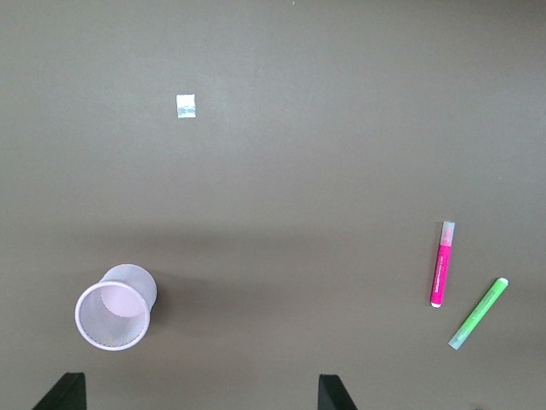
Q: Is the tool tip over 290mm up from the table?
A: yes
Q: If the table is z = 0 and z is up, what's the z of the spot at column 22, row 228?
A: Its height is 0mm.
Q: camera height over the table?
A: The camera is at 560mm.
